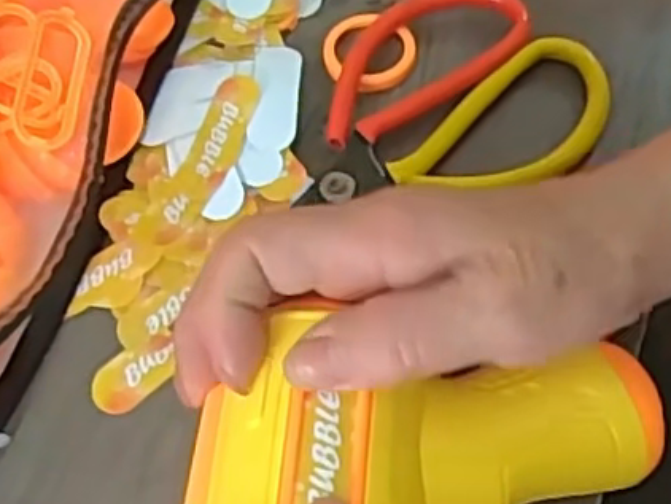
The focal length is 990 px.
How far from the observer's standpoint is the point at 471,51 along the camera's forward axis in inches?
15.25

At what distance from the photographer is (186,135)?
0.36 meters

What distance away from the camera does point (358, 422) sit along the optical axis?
0.813ft

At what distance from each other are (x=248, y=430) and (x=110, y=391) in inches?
3.25

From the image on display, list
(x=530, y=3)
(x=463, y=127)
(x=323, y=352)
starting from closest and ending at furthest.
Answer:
1. (x=323, y=352)
2. (x=463, y=127)
3. (x=530, y=3)

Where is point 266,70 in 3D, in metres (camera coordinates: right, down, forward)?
(-0.026, -0.068, 0.367)

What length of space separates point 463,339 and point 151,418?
0.386ft

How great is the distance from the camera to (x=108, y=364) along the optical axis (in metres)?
0.32

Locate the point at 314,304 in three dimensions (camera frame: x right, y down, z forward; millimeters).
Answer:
(-6, 14, 262)

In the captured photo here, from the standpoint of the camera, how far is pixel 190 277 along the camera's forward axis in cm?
33.1

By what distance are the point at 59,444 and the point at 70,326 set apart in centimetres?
4.1

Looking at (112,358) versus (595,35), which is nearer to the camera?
(112,358)

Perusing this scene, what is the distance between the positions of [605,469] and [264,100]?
0.567 ft

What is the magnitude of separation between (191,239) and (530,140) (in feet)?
0.41

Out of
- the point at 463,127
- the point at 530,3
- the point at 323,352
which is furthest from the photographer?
the point at 530,3

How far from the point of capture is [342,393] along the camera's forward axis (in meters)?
0.25

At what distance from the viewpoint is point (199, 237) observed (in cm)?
33.5

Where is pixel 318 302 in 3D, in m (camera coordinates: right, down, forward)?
(-0.004, 0.013, 0.262)

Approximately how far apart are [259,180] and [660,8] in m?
0.17

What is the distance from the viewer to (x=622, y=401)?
27.1cm

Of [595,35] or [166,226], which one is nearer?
[166,226]

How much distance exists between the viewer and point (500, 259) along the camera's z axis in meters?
0.24

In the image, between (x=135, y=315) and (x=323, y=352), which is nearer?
(x=323, y=352)
